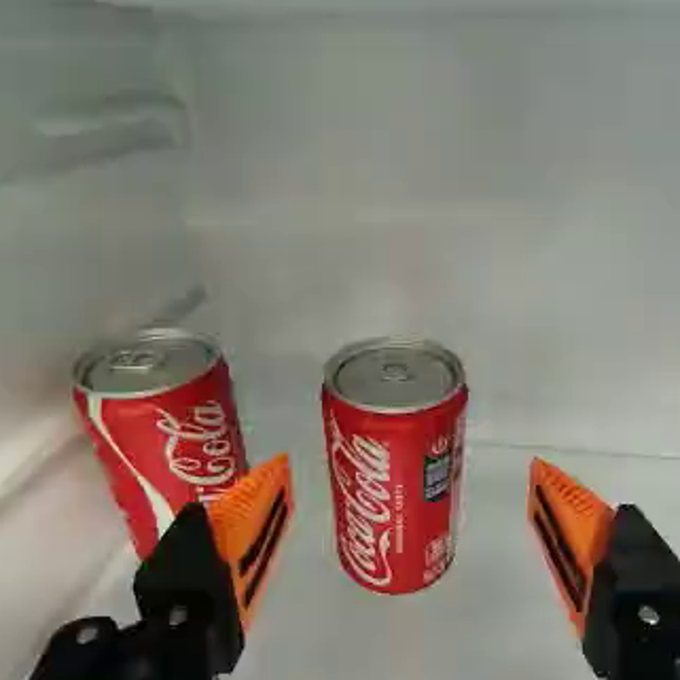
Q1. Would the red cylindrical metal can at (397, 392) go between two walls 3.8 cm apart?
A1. no

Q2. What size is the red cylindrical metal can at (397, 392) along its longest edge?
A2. 11 cm

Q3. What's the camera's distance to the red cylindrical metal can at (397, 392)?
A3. 19 cm

